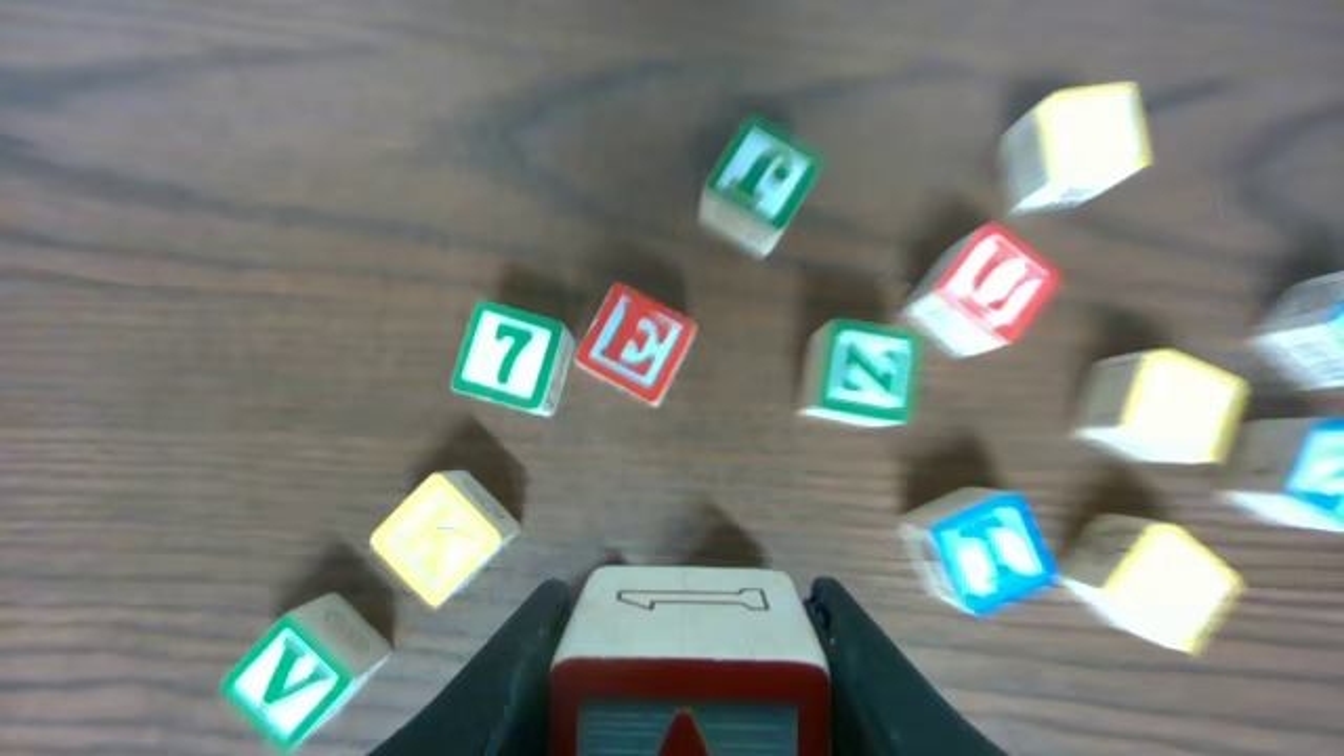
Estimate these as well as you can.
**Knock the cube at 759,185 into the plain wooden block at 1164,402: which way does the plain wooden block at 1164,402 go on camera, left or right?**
right

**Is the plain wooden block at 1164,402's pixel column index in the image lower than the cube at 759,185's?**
no

